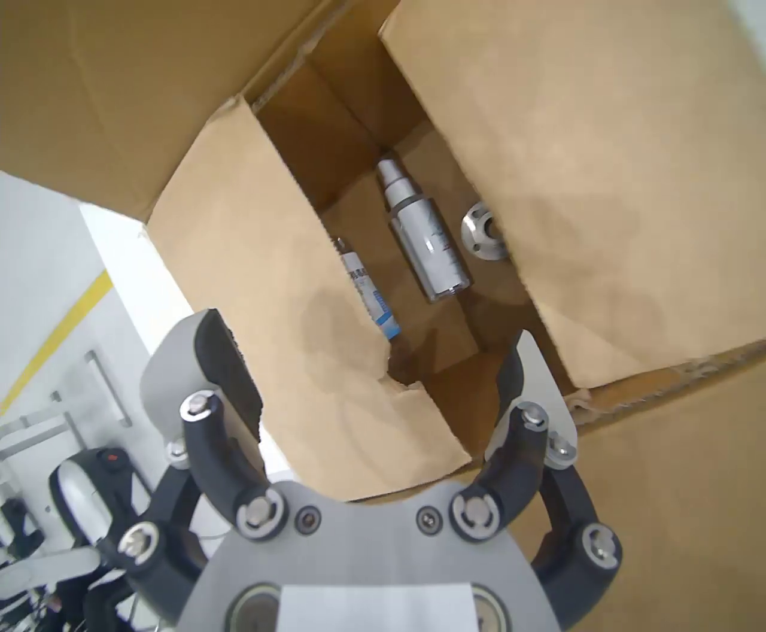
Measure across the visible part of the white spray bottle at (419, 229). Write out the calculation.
True span: about 14.2 cm
Edges: (385, 157), (451, 294)
Apparent span = sqrt((451 - 385)^2 + (294 - 157)^2) = 152 px
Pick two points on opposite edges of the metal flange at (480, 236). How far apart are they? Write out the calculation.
True span: about 5.0 cm
Edges: (468, 210), (492, 261)
Apparent span = sqrt((492 - 468)^2 + (261 - 210)^2) = 56 px
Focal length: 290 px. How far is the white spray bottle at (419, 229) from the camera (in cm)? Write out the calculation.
Distance = focal length * true span / apparent span = 290 * 14.2 / 152 = 27.1 cm
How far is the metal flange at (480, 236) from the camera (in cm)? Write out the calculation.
Distance = focal length * true span / apparent span = 290 * 5.0 / 56 = 25.9 cm
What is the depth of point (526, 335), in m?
0.112
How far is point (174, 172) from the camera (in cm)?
17.3
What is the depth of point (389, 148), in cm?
26.1
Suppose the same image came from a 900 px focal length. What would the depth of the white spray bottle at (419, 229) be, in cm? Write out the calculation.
Distance = focal length * true span / apparent span = 900 * 14.2 / 152 = 84.1 cm
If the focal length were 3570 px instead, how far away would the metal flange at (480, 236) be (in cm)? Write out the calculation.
Distance = focal length * true span / apparent span = 3570 * 5.0 / 56 = 318.8 cm
